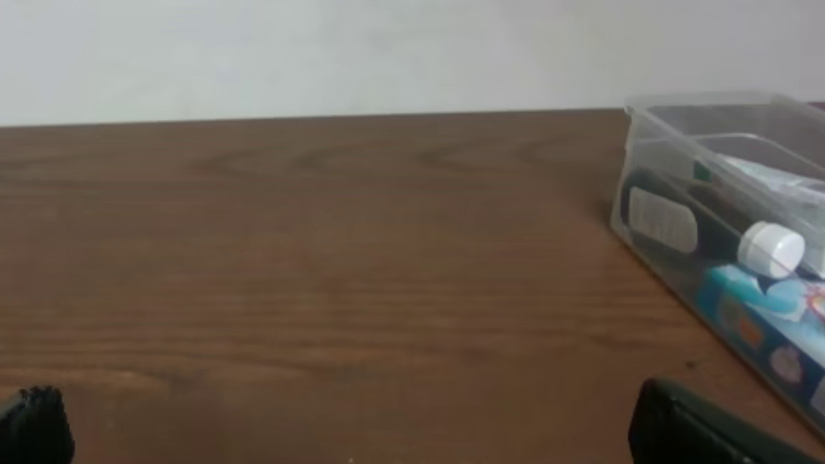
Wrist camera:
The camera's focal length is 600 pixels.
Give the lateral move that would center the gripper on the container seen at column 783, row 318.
right 24.0 centimetres
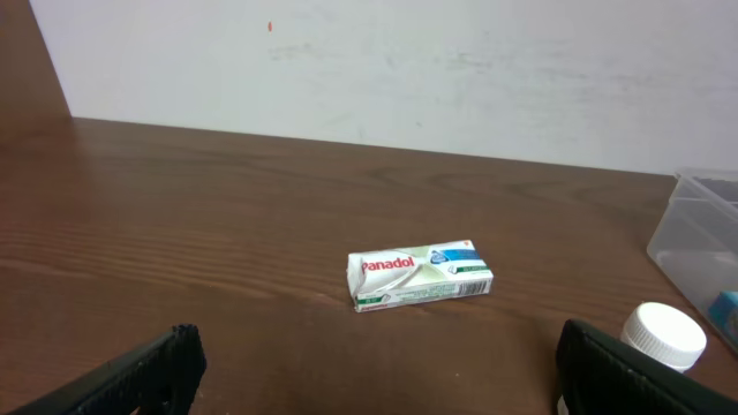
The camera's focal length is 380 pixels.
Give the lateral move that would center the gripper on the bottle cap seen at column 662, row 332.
right 13.8 centimetres
